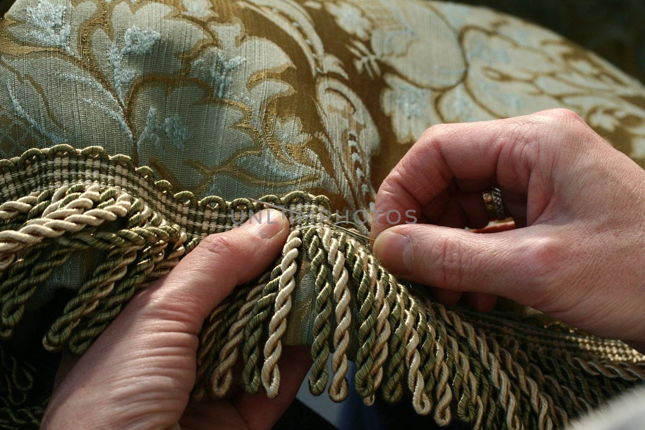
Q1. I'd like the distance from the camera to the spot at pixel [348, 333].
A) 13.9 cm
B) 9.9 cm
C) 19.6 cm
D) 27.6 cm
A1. D) 27.6 cm

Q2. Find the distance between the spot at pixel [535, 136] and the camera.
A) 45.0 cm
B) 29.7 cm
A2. B) 29.7 cm

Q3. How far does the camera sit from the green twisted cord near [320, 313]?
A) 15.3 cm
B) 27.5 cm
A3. B) 27.5 cm

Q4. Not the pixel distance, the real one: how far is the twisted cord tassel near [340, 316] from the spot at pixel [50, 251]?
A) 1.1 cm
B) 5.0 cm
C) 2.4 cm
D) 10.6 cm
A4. D) 10.6 cm

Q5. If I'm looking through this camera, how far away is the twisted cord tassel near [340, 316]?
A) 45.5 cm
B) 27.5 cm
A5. B) 27.5 cm

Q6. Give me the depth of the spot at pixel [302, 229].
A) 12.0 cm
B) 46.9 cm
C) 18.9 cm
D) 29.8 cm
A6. D) 29.8 cm

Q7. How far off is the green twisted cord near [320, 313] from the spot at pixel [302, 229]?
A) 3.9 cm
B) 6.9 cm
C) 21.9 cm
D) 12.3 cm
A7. A) 3.9 cm

